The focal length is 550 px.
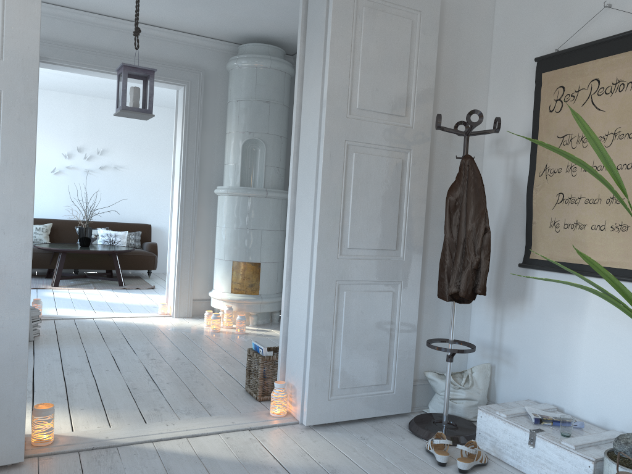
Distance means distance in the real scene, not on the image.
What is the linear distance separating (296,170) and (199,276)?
2.92m

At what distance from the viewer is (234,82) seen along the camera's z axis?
5314mm

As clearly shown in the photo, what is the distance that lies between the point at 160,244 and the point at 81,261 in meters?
1.65

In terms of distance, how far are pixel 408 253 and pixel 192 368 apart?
5.74 ft

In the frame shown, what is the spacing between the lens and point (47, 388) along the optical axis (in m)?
3.18

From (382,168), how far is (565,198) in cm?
93

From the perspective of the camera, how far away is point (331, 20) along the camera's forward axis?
2696mm

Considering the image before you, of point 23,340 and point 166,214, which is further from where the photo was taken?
point 166,214

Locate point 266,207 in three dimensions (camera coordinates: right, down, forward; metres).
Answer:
(-0.48, -0.39, 5.27)

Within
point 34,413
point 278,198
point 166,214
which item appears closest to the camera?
point 34,413

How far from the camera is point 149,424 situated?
8.92 feet

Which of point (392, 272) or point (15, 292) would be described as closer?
point (15, 292)

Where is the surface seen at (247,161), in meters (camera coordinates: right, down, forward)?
(-0.67, -0.84, 5.35)

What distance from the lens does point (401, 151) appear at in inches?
116

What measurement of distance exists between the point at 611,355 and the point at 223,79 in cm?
446

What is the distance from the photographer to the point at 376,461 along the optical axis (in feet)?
8.14

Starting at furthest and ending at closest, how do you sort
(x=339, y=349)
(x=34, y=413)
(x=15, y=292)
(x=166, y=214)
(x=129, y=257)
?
1. (x=166, y=214)
2. (x=129, y=257)
3. (x=339, y=349)
4. (x=34, y=413)
5. (x=15, y=292)

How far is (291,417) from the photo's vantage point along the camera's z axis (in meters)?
2.92

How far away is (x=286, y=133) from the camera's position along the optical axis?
18.0 feet

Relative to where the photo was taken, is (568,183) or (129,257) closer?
(568,183)

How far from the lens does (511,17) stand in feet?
10.4

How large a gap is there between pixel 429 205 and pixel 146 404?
1946 mm

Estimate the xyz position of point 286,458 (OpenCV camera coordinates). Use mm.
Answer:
(-134, 949, 2452)
